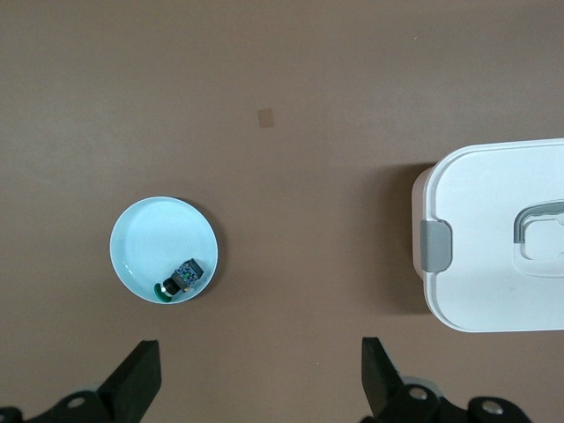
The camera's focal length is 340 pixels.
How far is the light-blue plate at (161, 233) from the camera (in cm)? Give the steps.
Real size ~ 18.3 cm
Edge pixels: (110, 250), (217, 250)
Apparent size = 217 - 110 = 107 px
Depth = focal length * real size / apparent size = 340 * 18.3 / 107 = 58.1 cm
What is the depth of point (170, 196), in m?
0.58
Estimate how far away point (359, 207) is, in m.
0.56
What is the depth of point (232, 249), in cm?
58.5
